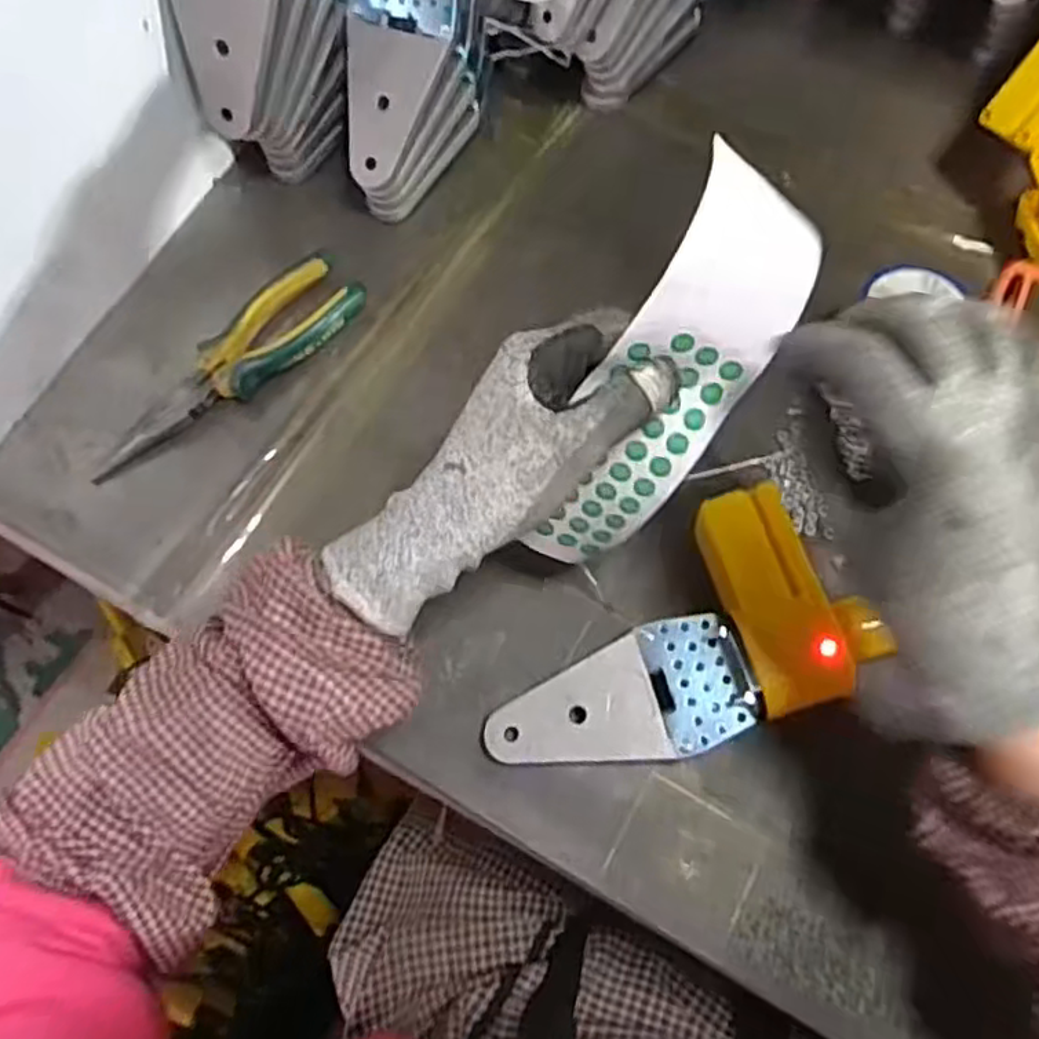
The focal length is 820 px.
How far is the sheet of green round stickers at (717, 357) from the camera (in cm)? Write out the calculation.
Opposite edges: (766, 179), (561, 562)
Physical span parallel to the image plane ≈ 19.3 cm
Span in pixels = √((766 − 561)² + (562 − 179)²) = 434 px
Distance from the camera = focal length × physical span / span in pixels = 820 × 19.3 / 434 = 36.5 cm
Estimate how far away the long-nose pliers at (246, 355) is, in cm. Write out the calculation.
Opposite edges: (92, 483), (331, 269)
Physical span parallel to the image plane ≈ 20.0 cm
Span in pixels = √((331 − 92)² + (483 − 269)²) = 321 px
Distance from the camera = focal length × physical span / span in pixels = 820 × 20.0 / 321 = 51.1 cm
